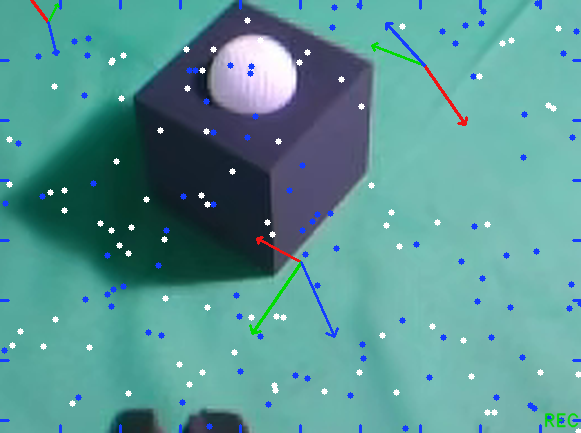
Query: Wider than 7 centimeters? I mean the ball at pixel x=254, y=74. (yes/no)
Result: no
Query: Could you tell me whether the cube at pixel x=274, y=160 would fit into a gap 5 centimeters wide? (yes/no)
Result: no
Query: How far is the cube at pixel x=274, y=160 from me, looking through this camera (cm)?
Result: 47.0 centimeters
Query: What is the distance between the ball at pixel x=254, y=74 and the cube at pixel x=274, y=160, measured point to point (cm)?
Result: 4.4 centimeters
